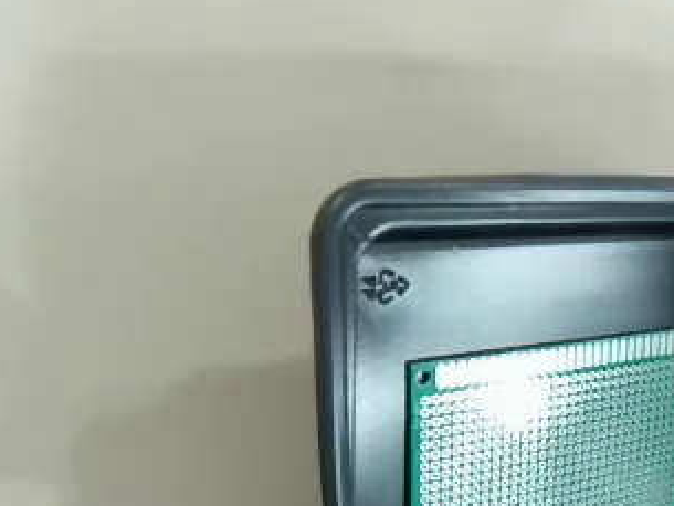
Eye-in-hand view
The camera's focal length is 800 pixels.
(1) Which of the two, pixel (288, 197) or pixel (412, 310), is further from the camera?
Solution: pixel (288, 197)
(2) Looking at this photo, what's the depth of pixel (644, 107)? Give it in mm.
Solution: 223 mm
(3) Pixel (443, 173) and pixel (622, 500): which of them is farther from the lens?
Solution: pixel (443, 173)
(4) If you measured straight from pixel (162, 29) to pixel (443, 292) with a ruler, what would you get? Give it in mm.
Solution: 91 mm
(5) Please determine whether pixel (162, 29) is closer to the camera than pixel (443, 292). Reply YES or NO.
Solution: NO
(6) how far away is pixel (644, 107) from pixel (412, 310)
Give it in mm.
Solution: 120 mm
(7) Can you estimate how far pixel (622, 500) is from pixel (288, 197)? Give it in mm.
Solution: 107 mm
